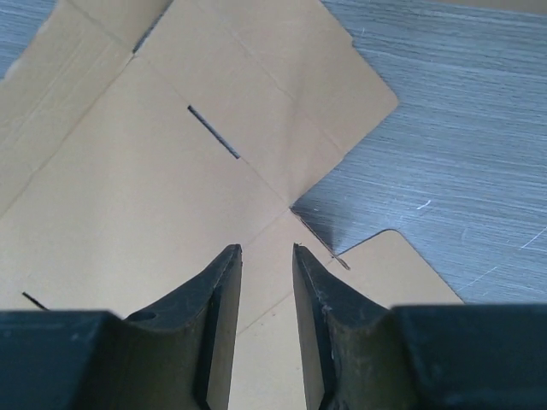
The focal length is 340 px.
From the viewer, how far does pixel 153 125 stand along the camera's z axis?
11.52 inches

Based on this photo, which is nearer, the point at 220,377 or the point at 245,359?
the point at 220,377

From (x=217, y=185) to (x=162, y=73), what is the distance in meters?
0.104

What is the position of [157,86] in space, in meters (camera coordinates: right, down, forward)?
(-0.094, -0.104, 0.283)

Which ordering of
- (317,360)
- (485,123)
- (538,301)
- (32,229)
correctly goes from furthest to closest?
(32,229) → (538,301) → (485,123) → (317,360)

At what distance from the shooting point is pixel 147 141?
297 mm

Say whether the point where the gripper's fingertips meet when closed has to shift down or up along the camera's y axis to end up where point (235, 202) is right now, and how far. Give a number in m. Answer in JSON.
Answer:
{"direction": "up", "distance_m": 0.023}

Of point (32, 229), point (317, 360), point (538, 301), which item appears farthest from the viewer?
point (32, 229)

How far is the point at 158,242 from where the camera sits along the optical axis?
12.71 inches

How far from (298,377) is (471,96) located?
0.300 m

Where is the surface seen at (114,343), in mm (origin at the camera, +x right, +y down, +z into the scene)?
(-18, 15, 38)

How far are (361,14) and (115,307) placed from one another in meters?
0.353

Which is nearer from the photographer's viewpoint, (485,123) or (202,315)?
(202,315)

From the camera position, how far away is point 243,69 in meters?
0.270

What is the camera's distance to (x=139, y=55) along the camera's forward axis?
27.8 cm

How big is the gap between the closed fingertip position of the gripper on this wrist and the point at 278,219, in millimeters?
150

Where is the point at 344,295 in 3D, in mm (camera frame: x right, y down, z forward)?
(20, 22, 87)

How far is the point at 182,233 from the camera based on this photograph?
31.6 cm

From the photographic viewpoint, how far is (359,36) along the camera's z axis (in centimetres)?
25.1

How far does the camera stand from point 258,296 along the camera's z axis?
32.3cm

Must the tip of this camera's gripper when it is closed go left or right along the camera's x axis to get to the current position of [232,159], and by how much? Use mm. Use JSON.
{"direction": "left", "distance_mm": 30}

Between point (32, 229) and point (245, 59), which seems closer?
point (245, 59)

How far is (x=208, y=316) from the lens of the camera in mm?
77

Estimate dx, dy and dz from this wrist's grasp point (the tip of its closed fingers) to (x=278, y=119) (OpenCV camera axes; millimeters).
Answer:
(10, -92, 127)

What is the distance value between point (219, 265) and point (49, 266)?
1.043 ft

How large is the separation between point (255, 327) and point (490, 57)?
11.89 inches

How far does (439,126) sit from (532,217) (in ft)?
0.351
